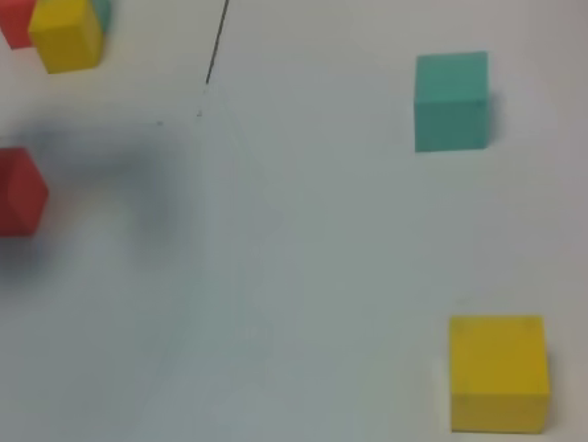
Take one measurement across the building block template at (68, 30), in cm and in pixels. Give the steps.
Physical span ≈ 4.8 cm
Edges: (31, 37), (99, 26)
Apparent span = √((99 − 31)² + (37 − 26)²) = 69 px
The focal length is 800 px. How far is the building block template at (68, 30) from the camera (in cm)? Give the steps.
Depth = focal length × physical span / apparent span = 800 × 4.8 / 69 = 55.7 cm
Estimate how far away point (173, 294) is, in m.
0.434
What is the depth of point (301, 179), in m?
0.468
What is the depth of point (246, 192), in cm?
46.9
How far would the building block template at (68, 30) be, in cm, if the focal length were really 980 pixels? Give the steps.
Depth = focal length × physical span / apparent span = 980 × 4.8 / 69 = 68.2 cm
